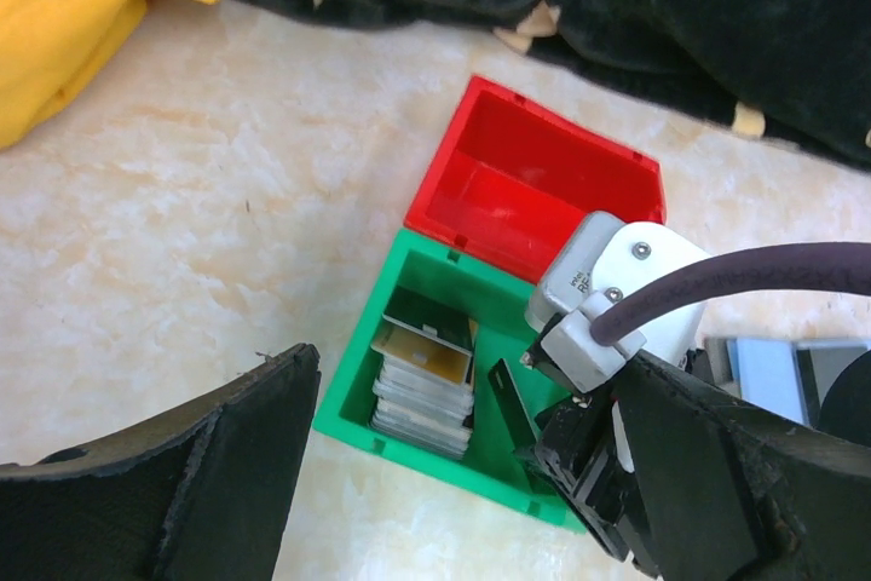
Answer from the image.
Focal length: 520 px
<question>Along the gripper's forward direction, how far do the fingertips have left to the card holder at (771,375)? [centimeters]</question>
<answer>12.9</answer>
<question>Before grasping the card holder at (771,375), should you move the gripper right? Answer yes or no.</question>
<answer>Yes.</answer>
